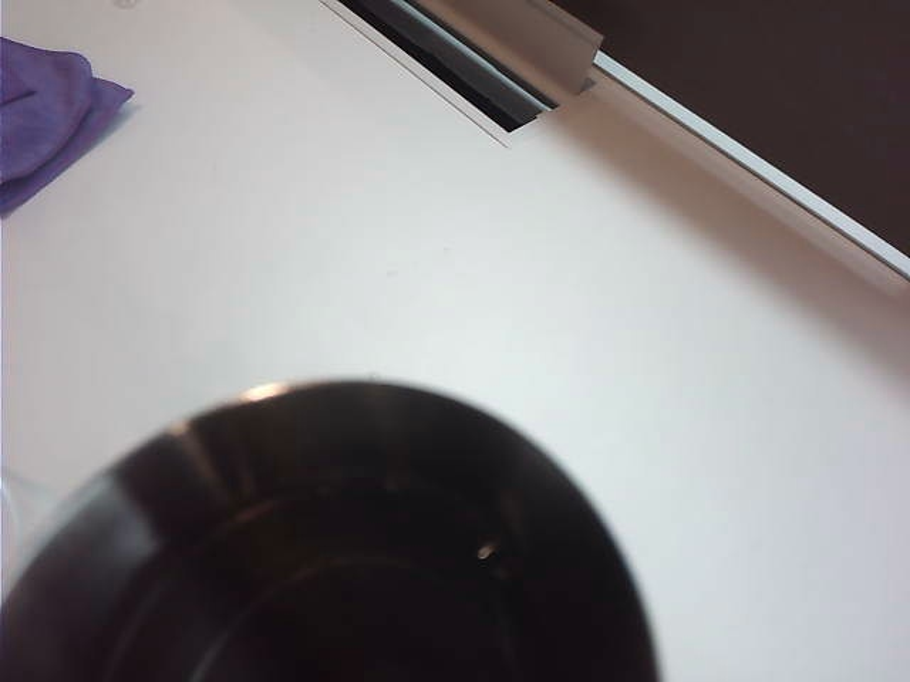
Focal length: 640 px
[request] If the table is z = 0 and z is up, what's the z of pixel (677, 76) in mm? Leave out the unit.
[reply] 46
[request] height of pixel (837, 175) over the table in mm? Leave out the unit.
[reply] 47
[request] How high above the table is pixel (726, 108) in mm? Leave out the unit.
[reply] 46
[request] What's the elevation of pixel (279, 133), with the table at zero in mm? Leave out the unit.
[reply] 0
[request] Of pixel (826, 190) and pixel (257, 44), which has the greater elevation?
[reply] pixel (826, 190)
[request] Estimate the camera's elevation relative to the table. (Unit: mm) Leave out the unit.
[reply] 331
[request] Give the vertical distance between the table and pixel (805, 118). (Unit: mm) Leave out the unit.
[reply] 72
